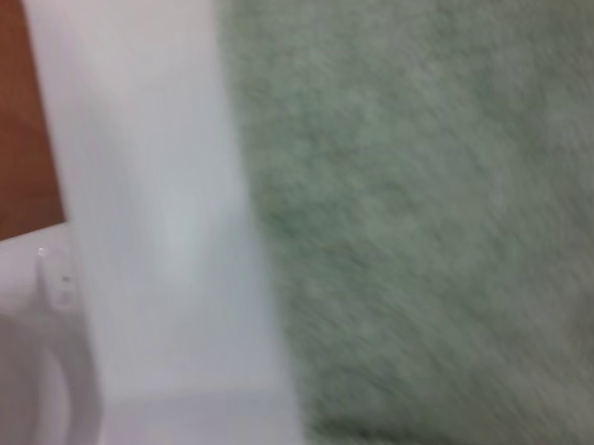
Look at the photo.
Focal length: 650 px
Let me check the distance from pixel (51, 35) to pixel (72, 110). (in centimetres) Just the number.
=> 3.5
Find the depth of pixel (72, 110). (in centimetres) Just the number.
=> 27.5
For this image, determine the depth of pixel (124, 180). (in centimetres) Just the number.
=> 26.9
